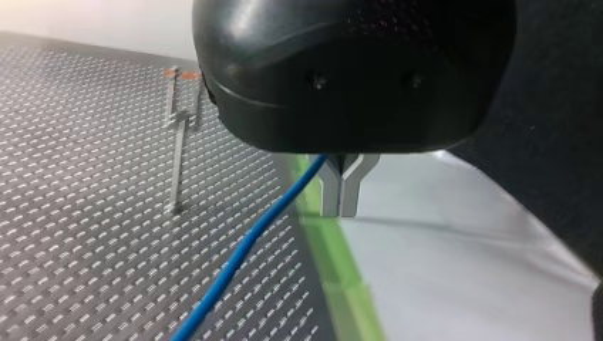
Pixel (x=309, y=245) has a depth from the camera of 50.4 cm.
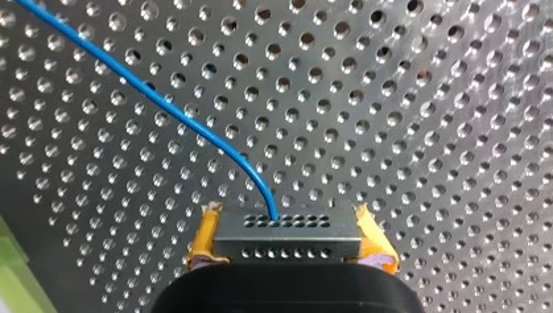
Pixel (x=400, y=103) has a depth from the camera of 24.4 cm.
